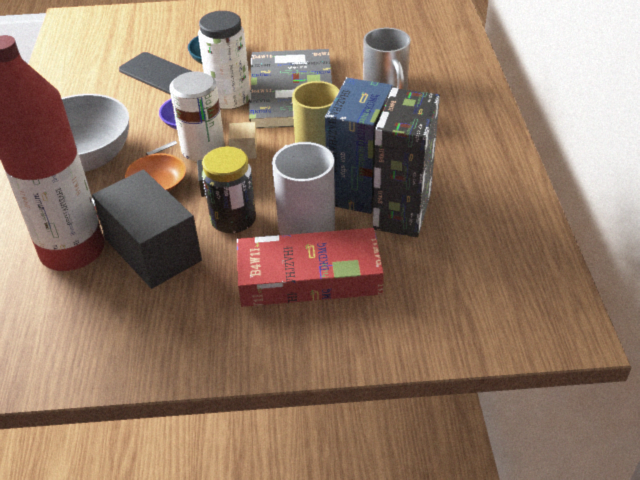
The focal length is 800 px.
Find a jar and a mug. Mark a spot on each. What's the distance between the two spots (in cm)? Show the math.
Jar: pixel (225, 56), depth ≈ 121.8 cm
Mug: pixel (387, 61), depth ≈ 124.6 cm
Offset in the image plane ≈ 25.0 cm
Depth offset = 124.6 - 121.8 = 2.8 cm
Distance = sqrt(offset in the image plane^2 + depth offset^2) = sqrt(25.0^2 + 2.8^2) = 25.2 cm
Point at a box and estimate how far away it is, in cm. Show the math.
Location: (148, 228)
Opposite edges: (122, 180), (176, 274)
Apparent size = sqrt((176 - 122)^2 + (274 - 180)^2) = 108 px
Physical size ≈ 14.2 cm
Depth = focal length * physical size / apparent size = 800 * 14.2 / 108 = 105.2 cm
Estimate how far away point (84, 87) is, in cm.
135.1
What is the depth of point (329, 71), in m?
1.329
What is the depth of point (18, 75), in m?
0.869
